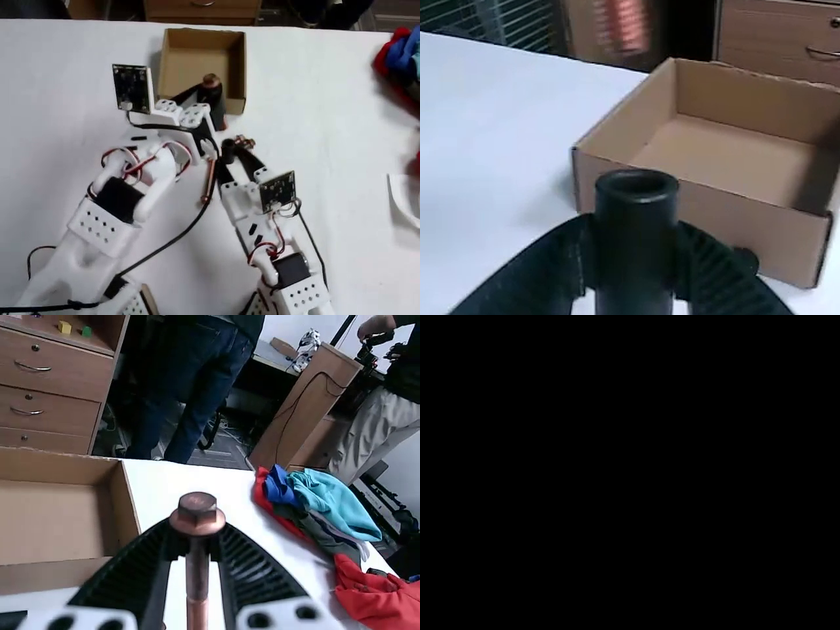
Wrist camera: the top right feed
Seen from the camera, the point at (770, 69) lies at a depth of 123.2 cm.
Depth comparison of the black sleeve at (636, 226) and the point at (594, 57): the farther is the point at (594, 57).
Seen from the camera, of the point at (653, 126) and the point at (729, 216) the further one is the point at (653, 126).
The picture puts the point at (824, 284) at a depth of 28.1 cm.
Along the camera's viewing axis, the point at (457, 123) is 43.3 cm out.
The camera is separated from the point at (788, 107) by 38.9 cm.
